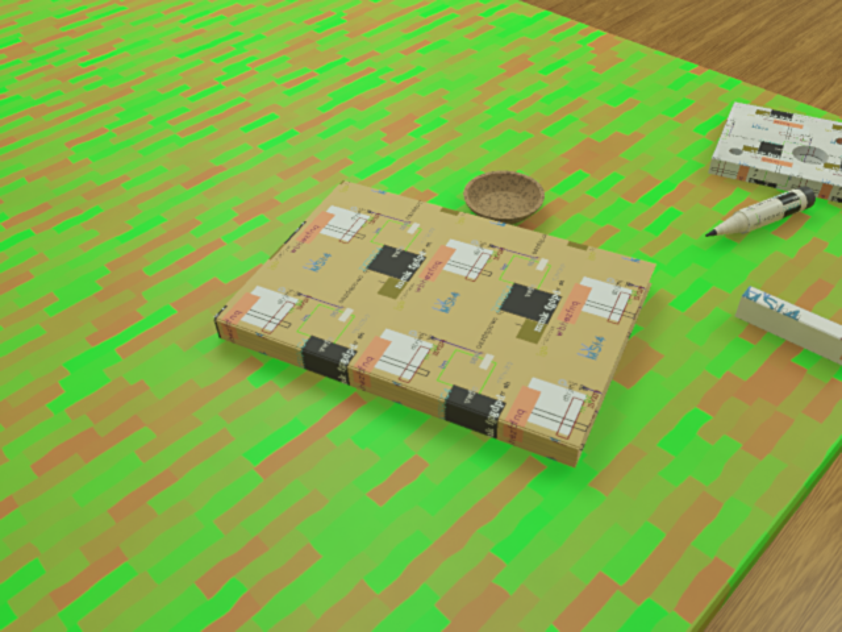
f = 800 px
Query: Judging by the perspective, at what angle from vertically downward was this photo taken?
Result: 46 degrees
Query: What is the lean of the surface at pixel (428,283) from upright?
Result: 90 degrees
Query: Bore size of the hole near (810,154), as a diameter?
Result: 27 mm
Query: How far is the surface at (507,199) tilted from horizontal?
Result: 0 degrees
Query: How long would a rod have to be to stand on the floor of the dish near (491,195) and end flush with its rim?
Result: 12 mm
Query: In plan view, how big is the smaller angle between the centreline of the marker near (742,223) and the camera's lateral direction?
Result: 27 degrees
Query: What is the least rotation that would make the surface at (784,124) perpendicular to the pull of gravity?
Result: 0 degrees
